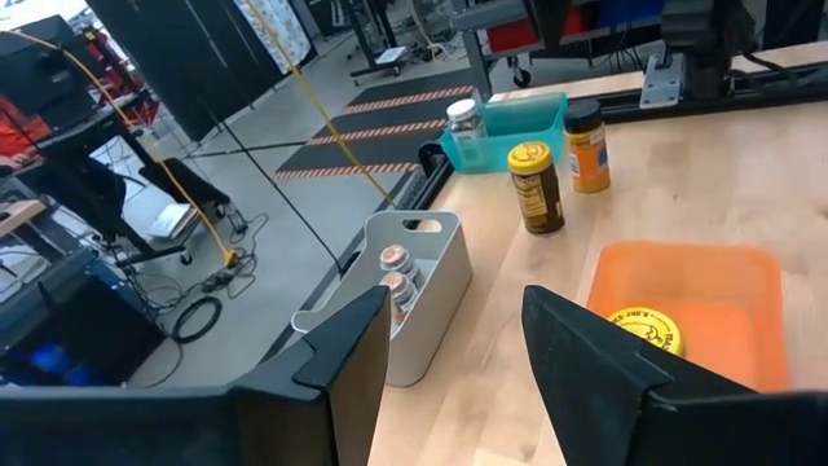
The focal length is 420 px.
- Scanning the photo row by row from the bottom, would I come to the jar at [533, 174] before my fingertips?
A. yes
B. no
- B. no
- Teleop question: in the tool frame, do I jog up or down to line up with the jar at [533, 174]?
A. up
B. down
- B. down
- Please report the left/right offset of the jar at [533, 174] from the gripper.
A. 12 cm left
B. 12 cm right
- B. 12 cm right
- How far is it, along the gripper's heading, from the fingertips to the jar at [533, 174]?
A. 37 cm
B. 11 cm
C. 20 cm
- A. 37 cm
